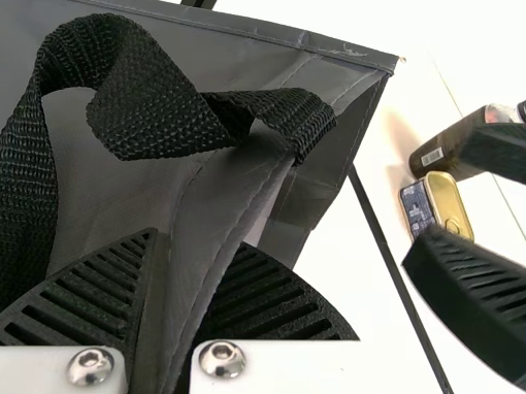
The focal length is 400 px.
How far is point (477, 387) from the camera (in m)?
0.475
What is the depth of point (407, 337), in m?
0.461
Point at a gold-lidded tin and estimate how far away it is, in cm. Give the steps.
Pixel: (431, 200)
Opposite edges: (406, 221), (461, 202)
Size in the image = sqrt((461 - 406)**2 + (221 - 202)**2) = 58 px
True size ~ 7.0 cm
Distance from the camera = focal length * true size / size in the image = 400 * 7.0 / 58 = 48.3 cm
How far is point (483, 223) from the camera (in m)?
0.591
